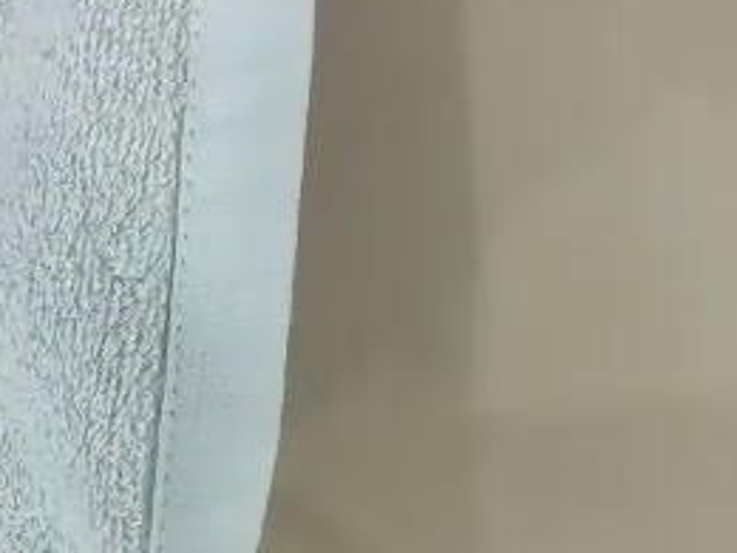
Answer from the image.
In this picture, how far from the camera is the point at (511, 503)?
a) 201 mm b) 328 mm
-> a
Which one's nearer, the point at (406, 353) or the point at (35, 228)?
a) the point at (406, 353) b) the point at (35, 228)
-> b
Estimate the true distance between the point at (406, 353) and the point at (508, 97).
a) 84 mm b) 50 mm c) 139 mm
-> b
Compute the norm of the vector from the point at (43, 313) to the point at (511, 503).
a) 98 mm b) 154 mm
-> a
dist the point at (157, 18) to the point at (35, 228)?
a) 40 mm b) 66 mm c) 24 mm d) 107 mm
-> a
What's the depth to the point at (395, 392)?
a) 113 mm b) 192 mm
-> b
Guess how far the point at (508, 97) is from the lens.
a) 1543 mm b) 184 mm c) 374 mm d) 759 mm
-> b
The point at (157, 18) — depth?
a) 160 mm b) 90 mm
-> a
